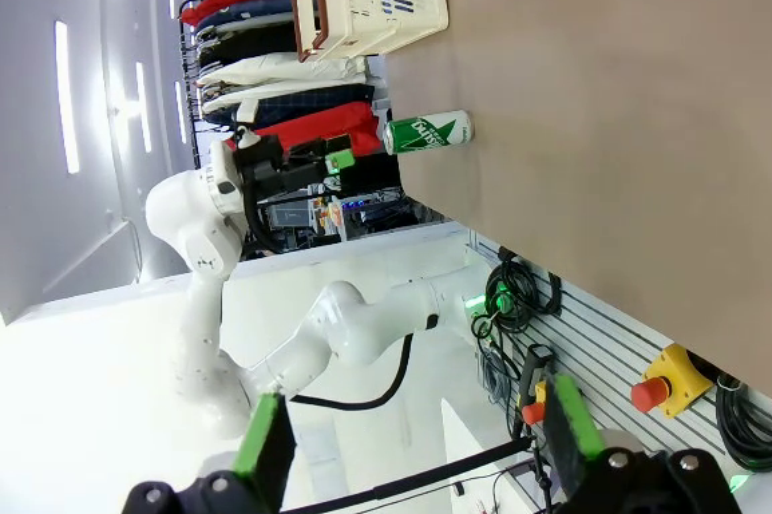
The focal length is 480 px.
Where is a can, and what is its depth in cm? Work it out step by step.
Pixel: (444, 129)
Opposite edges: (383, 139), (471, 125)
Size in pixels = sqrt((471 - 383)^2 + (139 - 125)^2) = 89 px
True size ≈ 13.9 cm
Distance from the camera = focal length * true size / size in pixels = 480 * 13.9 / 89 = 75.0 cm
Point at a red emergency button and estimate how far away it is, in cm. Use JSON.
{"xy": [649, 394], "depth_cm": 51.4}
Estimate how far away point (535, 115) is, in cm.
56.1
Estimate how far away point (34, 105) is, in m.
2.175
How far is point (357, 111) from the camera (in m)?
1.993
